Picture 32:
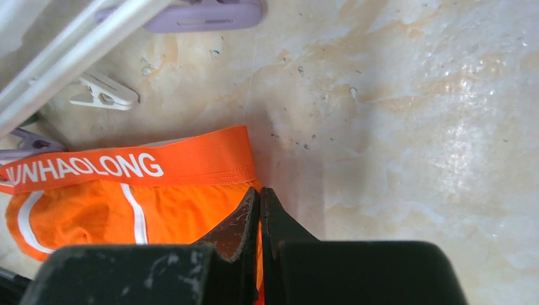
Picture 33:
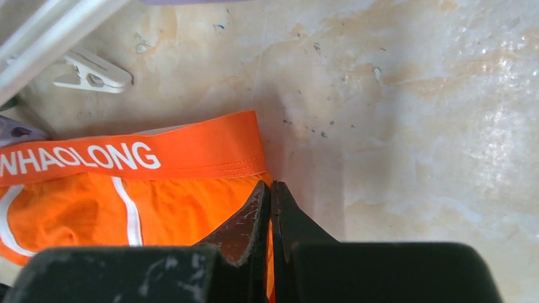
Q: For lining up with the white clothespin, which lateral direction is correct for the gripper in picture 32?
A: left
